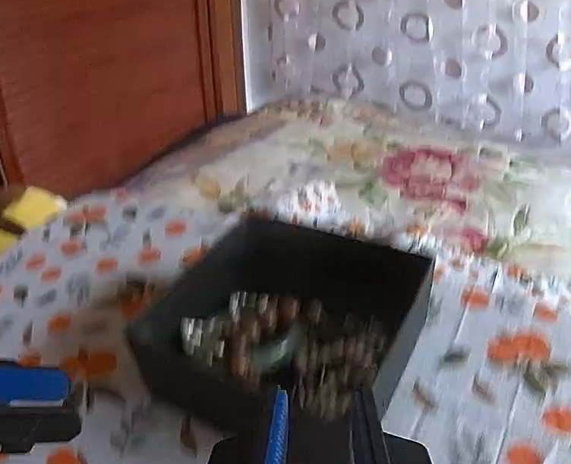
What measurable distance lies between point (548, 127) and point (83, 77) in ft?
5.779

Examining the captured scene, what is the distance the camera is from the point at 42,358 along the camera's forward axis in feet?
0.934

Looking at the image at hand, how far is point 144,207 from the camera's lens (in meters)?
0.449

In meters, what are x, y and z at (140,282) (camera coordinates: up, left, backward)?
(-0.037, 0.113, -0.350)

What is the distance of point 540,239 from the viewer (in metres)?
0.840

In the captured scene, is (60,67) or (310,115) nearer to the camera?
(60,67)

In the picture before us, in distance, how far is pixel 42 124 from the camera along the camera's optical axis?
909 millimetres

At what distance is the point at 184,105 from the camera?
1.311 metres

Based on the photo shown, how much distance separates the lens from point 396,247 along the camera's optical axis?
0.264 metres

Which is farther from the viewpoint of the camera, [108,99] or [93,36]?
[108,99]

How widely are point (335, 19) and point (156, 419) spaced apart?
82.73 inches

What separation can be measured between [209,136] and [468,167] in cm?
67.5

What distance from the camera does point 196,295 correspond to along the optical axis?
0.274m

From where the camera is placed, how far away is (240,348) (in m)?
0.229

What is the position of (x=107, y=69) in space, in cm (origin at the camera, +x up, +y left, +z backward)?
(40.1, 43.2, -103.4)

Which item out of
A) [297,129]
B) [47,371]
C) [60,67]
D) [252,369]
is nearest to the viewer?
[47,371]

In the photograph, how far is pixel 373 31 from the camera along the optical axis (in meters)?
1.956

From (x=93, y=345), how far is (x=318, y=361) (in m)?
0.160

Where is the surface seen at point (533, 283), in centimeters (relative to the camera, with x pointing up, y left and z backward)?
(-8.1, -42.5, -72.3)

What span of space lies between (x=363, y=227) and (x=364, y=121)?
597mm

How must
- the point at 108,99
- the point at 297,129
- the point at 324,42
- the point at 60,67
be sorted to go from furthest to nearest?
the point at 324,42
the point at 297,129
the point at 108,99
the point at 60,67

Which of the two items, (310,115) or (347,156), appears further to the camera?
(310,115)

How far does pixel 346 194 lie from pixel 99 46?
2.235ft
